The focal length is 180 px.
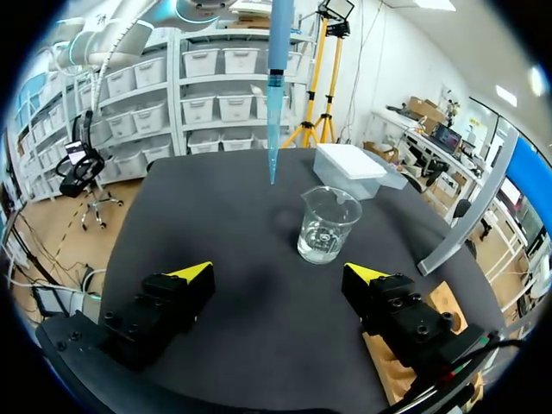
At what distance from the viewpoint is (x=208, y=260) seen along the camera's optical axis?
21.1 cm

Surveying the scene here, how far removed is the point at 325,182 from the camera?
0.364 m

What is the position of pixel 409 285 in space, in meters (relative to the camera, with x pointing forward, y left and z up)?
(0.063, -0.061, -0.039)

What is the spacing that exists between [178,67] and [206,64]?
0.239 meters

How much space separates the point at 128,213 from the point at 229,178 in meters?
0.220

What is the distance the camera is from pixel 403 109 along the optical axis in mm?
1692

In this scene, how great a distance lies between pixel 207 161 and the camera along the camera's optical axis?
404 mm

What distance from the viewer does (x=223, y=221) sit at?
26.7 cm

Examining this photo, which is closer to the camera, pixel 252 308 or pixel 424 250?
pixel 252 308

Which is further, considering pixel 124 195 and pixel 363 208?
pixel 124 195

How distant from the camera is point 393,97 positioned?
207.0cm

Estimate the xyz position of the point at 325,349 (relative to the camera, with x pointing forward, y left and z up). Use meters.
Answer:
(0.137, -0.048, -0.154)

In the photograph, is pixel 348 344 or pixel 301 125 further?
pixel 301 125

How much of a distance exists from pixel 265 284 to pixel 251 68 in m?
1.559

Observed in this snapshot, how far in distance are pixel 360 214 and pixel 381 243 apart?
0.122 metres

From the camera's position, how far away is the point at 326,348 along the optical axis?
139mm

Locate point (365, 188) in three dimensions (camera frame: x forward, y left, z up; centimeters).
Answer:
(32.1, -16.4, 2.5)

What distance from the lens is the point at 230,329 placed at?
0.150 meters

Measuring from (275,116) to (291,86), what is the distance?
2.002 m

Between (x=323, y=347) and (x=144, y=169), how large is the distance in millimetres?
1950

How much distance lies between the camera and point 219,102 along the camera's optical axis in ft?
4.489

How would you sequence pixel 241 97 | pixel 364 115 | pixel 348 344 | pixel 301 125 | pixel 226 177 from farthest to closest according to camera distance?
pixel 364 115, pixel 301 125, pixel 241 97, pixel 226 177, pixel 348 344

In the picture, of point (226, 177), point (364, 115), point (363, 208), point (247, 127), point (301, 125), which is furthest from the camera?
point (364, 115)
